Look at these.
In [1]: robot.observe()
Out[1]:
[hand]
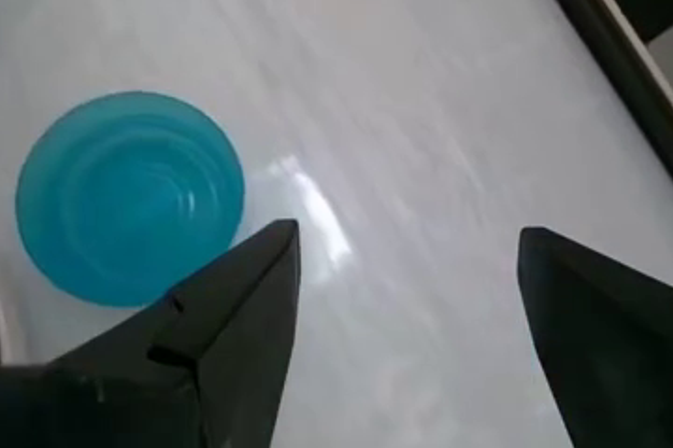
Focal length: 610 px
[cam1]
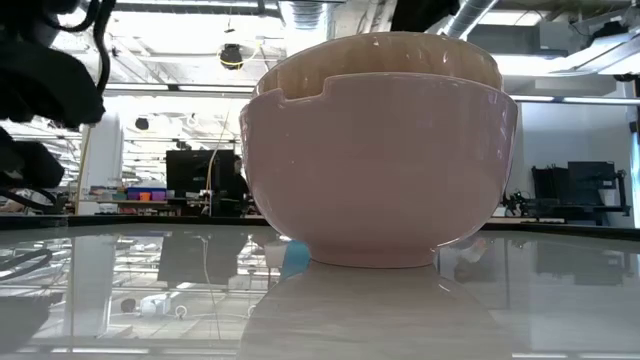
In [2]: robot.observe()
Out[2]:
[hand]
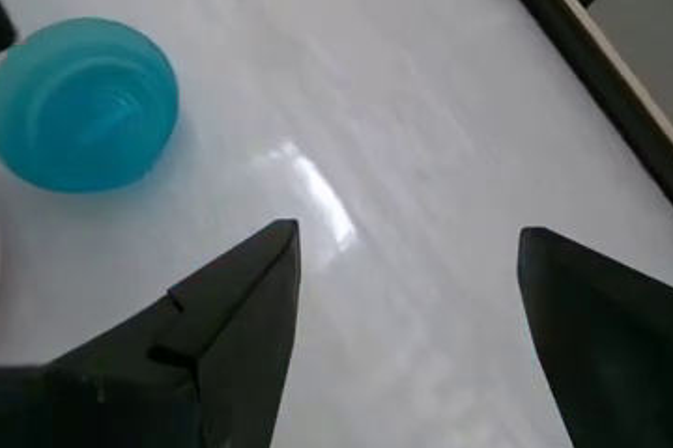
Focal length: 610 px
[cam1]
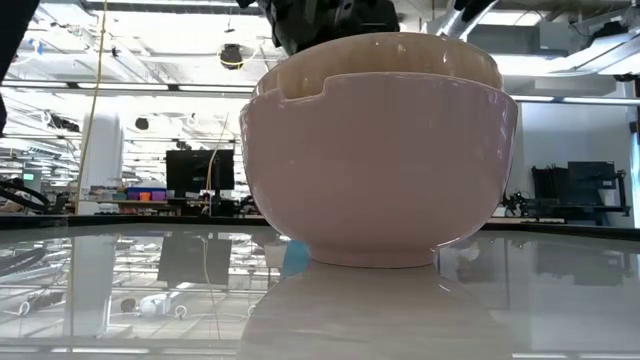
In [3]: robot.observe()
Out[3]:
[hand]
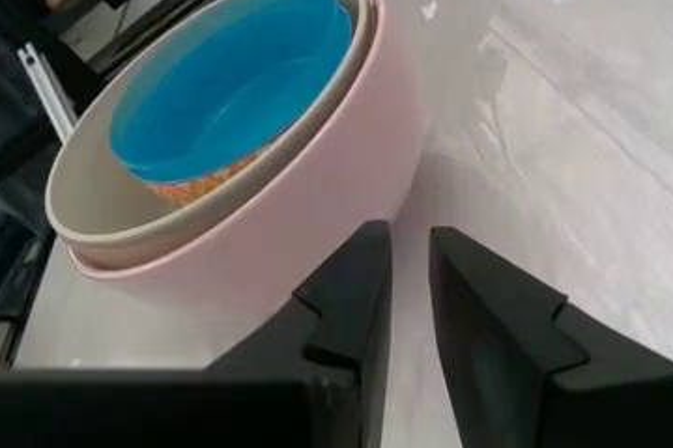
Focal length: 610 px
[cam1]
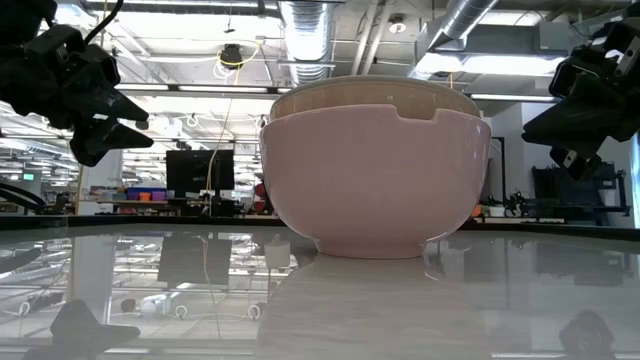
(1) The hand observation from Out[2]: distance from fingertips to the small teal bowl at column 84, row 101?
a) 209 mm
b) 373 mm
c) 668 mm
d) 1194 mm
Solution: b) 373 mm
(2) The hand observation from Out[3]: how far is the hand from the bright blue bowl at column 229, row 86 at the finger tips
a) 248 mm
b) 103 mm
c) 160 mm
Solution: a) 248 mm
